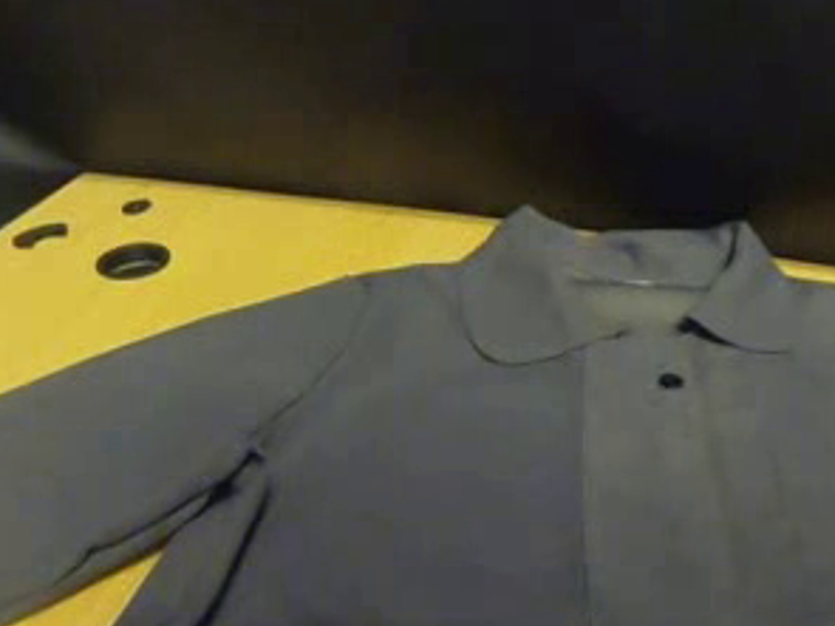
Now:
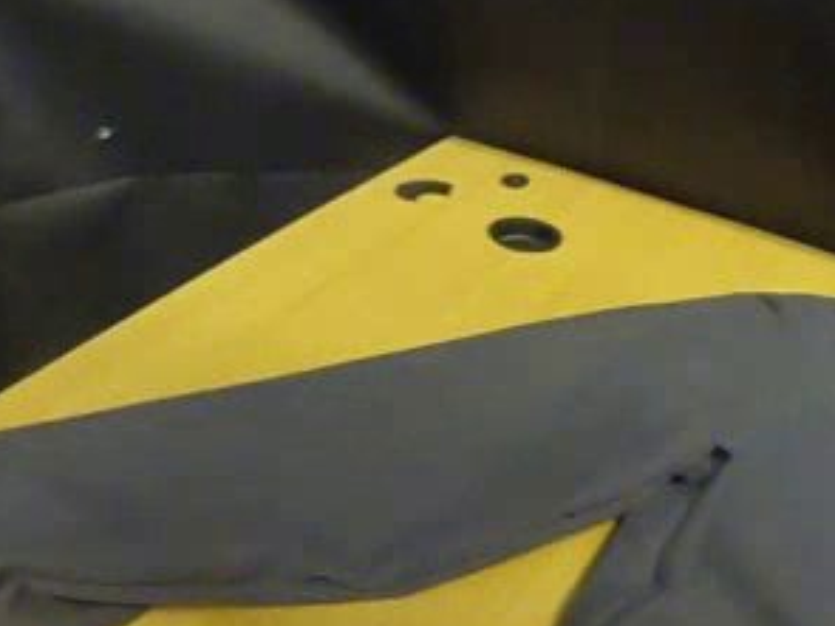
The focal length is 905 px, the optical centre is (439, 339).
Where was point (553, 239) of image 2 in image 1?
[161, 259]
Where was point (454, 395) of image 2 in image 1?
[18, 438]
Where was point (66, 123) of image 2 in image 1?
out of view
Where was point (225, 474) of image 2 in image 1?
out of view
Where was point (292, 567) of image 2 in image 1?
out of view
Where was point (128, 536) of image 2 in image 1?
out of view
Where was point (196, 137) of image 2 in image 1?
out of view
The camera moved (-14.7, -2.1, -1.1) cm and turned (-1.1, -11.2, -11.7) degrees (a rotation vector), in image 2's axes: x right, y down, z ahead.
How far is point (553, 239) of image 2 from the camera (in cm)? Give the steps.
Same point in image 1: (161, 259)
Lens distortion: too large to triangulate
Depth by eye ≈ 67.7 cm
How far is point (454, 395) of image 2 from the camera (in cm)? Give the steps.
Same point in image 1: (18, 438)
Lens distortion: too large to triangulate
Depth by eye ≈ 48.5 cm
